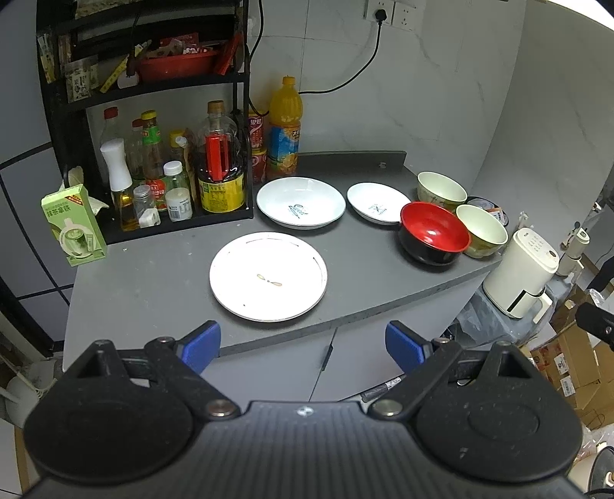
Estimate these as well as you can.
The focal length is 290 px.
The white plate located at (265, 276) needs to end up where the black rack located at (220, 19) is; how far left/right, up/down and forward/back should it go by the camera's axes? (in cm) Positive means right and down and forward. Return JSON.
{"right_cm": -11.2, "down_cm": -54.5, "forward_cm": -5.7}
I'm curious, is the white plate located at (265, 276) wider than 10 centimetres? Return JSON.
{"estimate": true}
